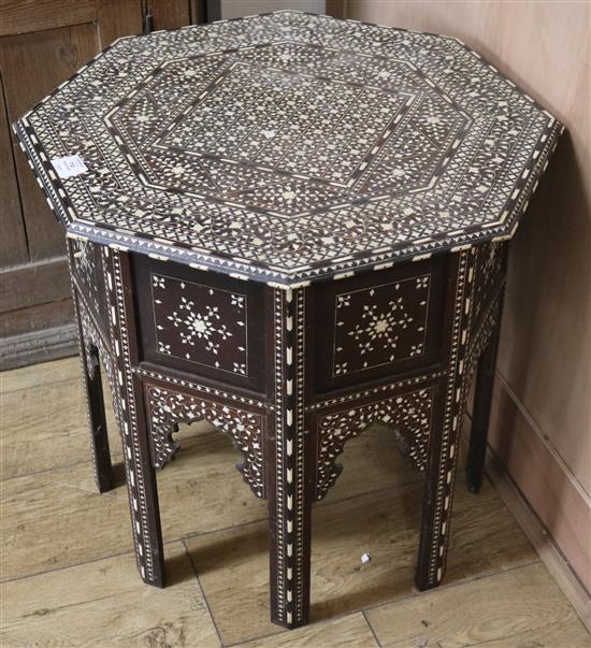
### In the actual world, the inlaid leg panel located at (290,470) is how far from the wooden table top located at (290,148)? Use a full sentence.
The 3D distance between the inlaid leg panel located at (290,470) and the wooden table top located at (290,148) comes to 41 centimetres.

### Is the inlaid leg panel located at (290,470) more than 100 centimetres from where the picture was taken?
Yes.

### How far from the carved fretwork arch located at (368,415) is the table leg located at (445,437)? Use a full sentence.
distance from the table leg located at (445,437) to the carved fretwork arch located at (368,415) is roughly 13 centimetres

